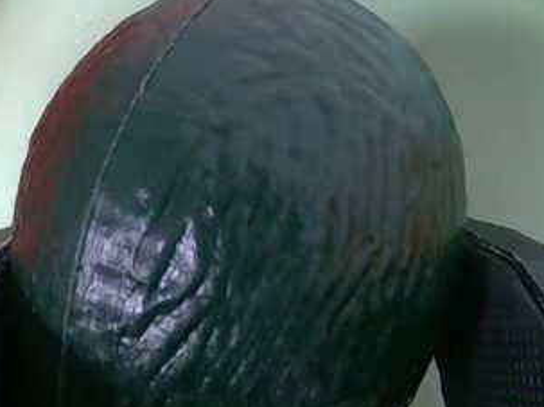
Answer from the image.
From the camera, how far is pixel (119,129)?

roughly 6.7 centimetres

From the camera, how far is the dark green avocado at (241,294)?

roughly 6.6 centimetres

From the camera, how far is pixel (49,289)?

roughly 6.8 centimetres

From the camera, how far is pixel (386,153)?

roughly 7.6 centimetres

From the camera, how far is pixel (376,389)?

roughly 7.7 centimetres

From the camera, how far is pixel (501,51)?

roughly 12.7 centimetres

